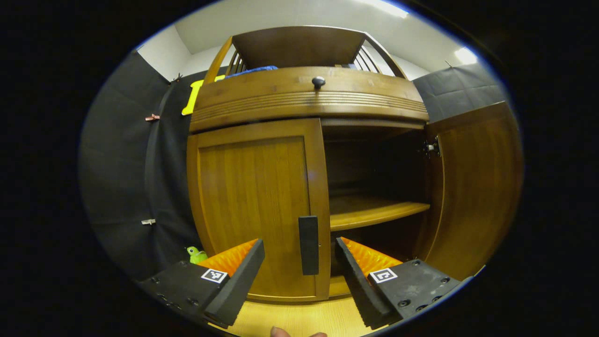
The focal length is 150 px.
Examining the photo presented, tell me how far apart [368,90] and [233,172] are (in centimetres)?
33.9

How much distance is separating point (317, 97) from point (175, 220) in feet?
3.245

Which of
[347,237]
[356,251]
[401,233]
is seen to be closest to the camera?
[356,251]

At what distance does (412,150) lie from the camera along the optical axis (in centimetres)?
32.0

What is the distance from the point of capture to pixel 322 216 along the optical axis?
25.8 cm

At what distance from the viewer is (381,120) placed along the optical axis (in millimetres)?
260

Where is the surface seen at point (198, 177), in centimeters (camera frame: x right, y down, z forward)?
(-20.2, 1.5, 25.3)

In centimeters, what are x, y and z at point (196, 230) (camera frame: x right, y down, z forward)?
(-59.8, 39.7, 65.6)

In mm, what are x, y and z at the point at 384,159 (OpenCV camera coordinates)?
(319, -45, 493)

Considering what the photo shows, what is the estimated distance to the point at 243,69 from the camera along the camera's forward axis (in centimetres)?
54.2

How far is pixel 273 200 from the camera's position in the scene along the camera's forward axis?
26.0cm

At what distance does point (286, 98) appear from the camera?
257 millimetres

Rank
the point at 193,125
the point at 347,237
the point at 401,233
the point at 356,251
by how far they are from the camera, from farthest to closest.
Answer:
the point at 347,237
the point at 401,233
the point at 193,125
the point at 356,251

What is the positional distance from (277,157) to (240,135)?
0.283 ft

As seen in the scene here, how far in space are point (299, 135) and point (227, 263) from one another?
237mm

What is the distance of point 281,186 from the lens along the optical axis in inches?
10.24

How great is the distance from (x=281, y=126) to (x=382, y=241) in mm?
602

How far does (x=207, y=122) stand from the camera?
0.254 metres

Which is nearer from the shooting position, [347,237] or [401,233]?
[401,233]

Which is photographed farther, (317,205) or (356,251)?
(317,205)

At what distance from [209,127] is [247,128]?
0.289ft

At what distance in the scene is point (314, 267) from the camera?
21.9cm
